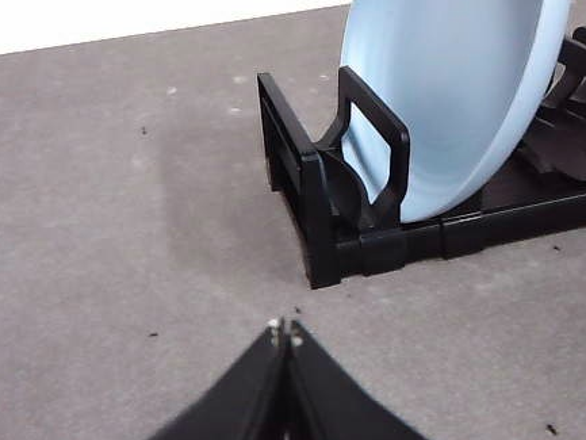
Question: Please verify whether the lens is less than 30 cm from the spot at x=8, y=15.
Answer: no

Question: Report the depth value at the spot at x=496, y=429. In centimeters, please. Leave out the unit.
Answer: 24.5

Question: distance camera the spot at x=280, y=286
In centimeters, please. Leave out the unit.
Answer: 32.8

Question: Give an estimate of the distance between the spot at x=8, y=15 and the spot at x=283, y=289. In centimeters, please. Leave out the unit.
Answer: 54.4

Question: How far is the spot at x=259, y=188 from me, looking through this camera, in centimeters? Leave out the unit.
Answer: 41.4

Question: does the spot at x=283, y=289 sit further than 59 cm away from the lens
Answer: no

